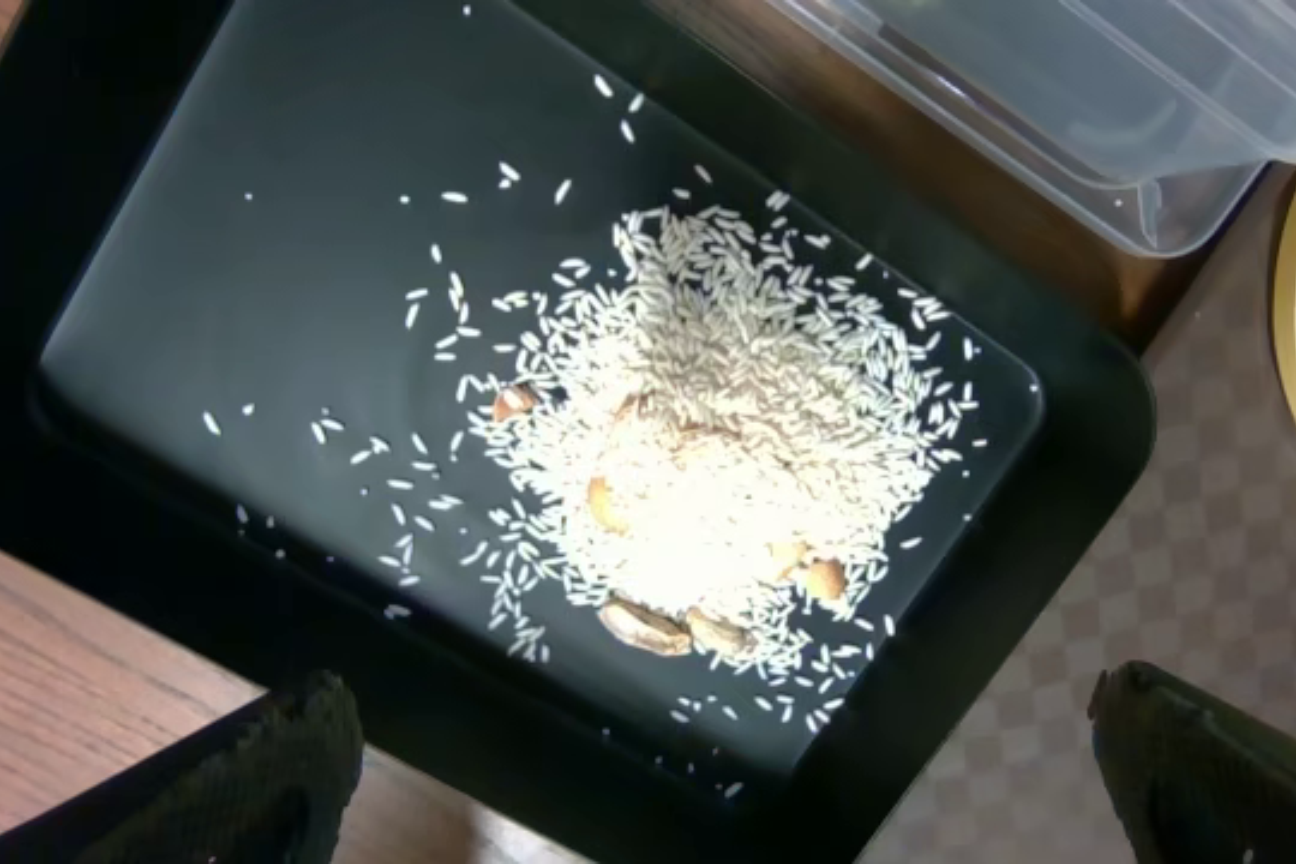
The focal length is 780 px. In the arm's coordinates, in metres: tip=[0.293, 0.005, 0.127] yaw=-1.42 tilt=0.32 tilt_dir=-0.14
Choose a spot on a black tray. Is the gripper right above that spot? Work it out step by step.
Black tray: at (313, 133)
Where the gripper would land: (674, 484)
Offset right in the picture ≈ -0.096 m
Offset up in the picture ≈ 0.094 m
Picture right, in the arm's axes = (cos(yaw), sin(yaw)) = (cos(-1.42), sin(-1.42)) = (0.150, -0.989)
Picture up, in the arm's axes = (-sin(yaw), cos(yaw)) = (0.989, 0.150)
Move = offset right × picture right + offset up × picture up = -0.096 × (0.150, -0.989) + 0.094 × (0.989, 0.150) = (0.079, 0.109) m
Goal = tip + move = (0.293, 0.005) + (0.079, 0.109) = (0.372, 0.114) m
Length of the move = √(0.079² + 0.109²) = 0.135 m
Lined up (within 0.02 m)? 0.135 ≥ 0.02, so no
